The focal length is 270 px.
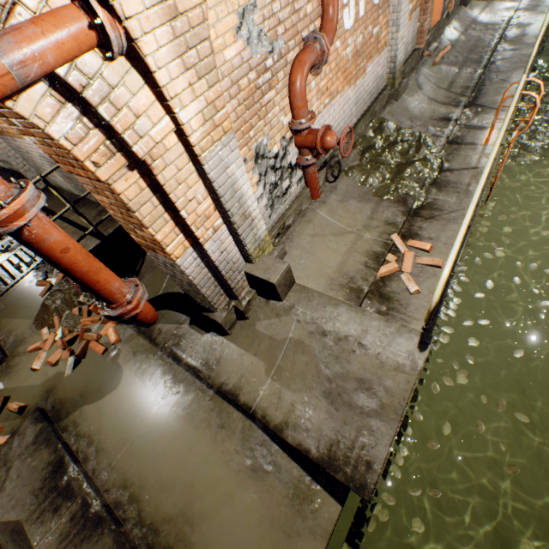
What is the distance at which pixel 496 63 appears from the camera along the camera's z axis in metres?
6.40

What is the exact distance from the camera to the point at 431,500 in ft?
19.3

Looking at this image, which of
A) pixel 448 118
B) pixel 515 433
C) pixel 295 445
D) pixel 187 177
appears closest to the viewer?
pixel 187 177

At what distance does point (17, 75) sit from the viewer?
1382 millimetres

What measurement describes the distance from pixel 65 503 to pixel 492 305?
399 inches

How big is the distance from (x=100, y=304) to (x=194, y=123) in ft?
5.46

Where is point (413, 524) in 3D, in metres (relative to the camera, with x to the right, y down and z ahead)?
(1.60, 2.89, 3.17)

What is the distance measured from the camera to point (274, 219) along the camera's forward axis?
13.0 ft

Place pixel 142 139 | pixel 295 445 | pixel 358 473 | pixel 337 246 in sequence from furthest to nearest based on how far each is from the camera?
pixel 337 246 > pixel 295 445 > pixel 358 473 > pixel 142 139

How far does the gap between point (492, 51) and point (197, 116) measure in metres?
8.30

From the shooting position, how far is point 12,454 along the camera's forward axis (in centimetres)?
371

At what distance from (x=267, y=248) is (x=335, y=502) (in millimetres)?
2973

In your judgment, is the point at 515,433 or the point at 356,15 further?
the point at 515,433

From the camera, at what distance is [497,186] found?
10.1 m

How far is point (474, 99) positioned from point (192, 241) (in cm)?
670

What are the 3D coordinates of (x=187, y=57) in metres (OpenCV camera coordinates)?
(-0.62, -1.54, 1.96)

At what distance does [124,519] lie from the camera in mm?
3059

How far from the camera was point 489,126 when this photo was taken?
512cm

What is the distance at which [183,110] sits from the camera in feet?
6.84

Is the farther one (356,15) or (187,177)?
(356,15)

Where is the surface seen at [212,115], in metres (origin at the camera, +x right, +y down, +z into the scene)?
(-0.52, -1.34, 2.32)

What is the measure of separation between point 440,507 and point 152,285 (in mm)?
7497
